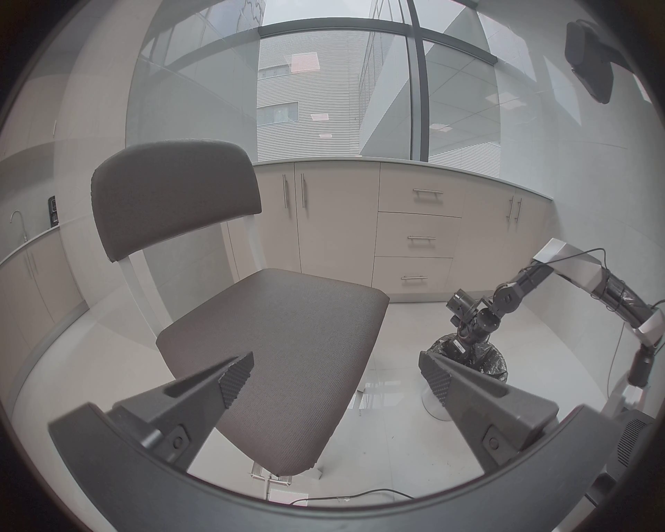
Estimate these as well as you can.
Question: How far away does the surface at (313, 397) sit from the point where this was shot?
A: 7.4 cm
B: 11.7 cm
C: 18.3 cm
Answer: C

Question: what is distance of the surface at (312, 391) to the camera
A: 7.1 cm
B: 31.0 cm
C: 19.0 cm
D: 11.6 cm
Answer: C

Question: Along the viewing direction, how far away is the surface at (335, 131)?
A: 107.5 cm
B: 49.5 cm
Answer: A

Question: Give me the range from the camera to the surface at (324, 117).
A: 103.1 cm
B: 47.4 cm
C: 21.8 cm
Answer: A

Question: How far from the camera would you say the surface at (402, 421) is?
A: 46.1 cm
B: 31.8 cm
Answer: A

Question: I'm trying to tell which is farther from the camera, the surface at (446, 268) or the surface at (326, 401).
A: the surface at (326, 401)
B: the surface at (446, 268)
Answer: B

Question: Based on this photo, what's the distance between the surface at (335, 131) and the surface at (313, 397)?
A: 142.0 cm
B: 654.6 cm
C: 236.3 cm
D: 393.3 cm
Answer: A

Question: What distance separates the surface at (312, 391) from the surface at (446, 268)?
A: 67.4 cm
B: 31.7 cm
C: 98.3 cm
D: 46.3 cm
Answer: C

